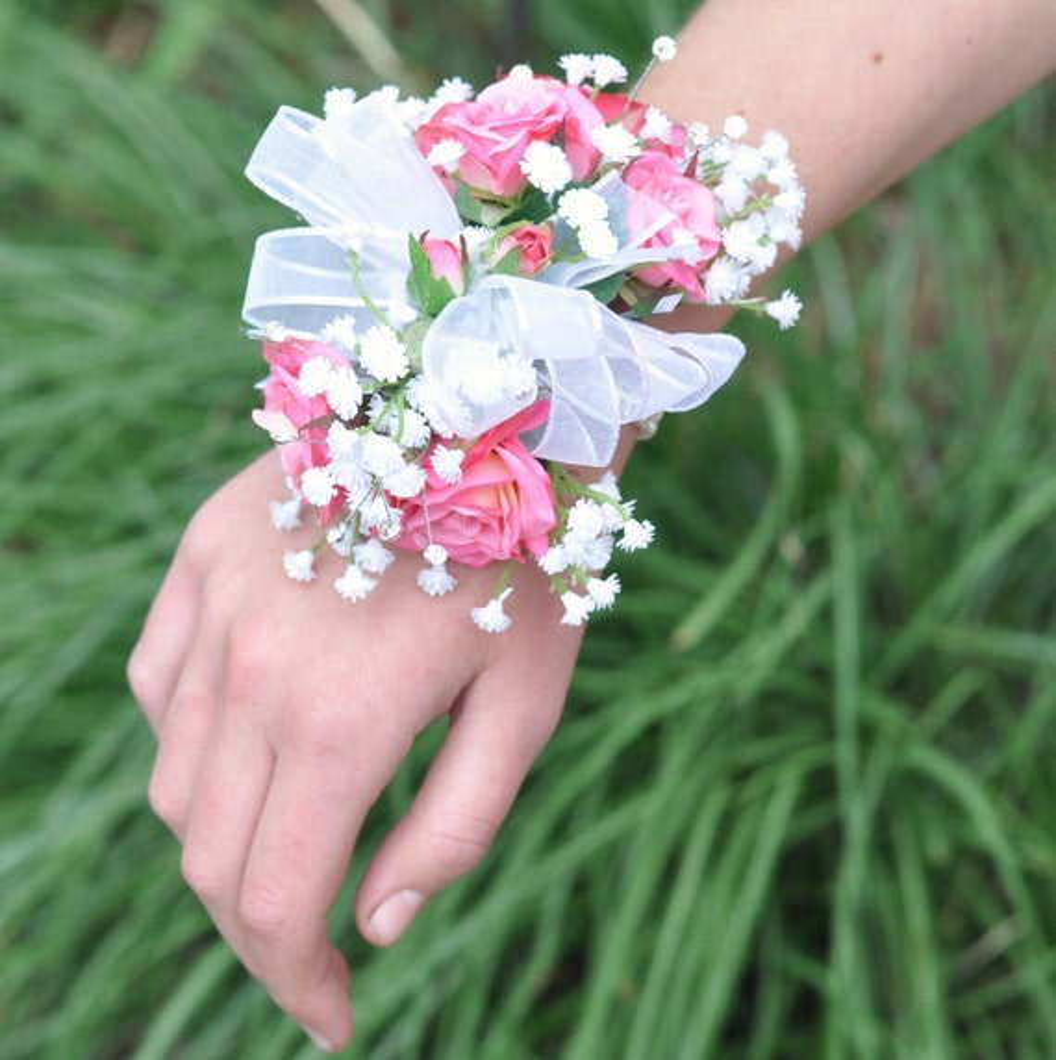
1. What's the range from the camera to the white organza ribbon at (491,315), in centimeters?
The camera is 38.6 centimeters from the white organza ribbon at (491,315).
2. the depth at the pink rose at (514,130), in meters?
I'd estimate 0.399 meters.
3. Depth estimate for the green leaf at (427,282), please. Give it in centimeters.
Depth: 38.6 centimeters.
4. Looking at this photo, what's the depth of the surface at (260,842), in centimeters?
Looks like 41.4 centimeters.
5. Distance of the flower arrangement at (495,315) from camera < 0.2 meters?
no
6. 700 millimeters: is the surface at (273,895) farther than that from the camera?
no
